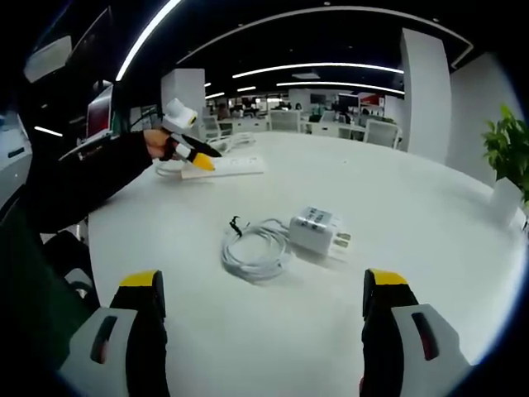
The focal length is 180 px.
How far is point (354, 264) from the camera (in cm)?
16.1
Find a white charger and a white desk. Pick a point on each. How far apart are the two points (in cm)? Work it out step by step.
White charger: at (317, 230), depth ≈ 16.6 cm
White desk: at (397, 206), depth ≈ 27.2 cm
Offset in the image plane ≈ 21.1 cm
Depth offset = 27.2 − 16.6 = 10.6 cm
Straight-line distance = √(offset in the image plane² + depth offset²) = √(21.1² + 10.6²) = 23.6 cm
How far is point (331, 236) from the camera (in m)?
0.162
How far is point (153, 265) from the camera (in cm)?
15.7
